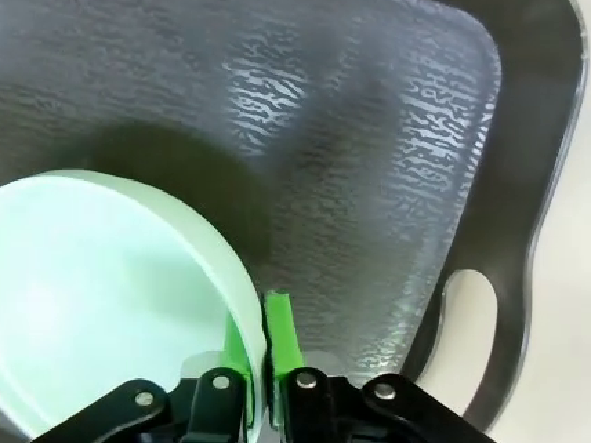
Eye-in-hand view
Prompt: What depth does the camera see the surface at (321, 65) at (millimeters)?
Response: The surface at (321, 65) sits 158 millimeters from the camera.

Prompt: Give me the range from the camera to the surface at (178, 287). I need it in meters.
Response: The camera sees the surface at (178, 287) at a depth of 0.158 meters.

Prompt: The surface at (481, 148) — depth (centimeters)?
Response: The camera is separated from the surface at (481, 148) by 16.4 centimeters.

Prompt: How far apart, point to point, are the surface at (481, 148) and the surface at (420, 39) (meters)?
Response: Between the surface at (481, 148) and the surface at (420, 39), the distance is 0.043 meters.

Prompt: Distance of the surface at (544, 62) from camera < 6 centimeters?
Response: no

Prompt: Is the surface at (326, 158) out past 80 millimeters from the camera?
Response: yes

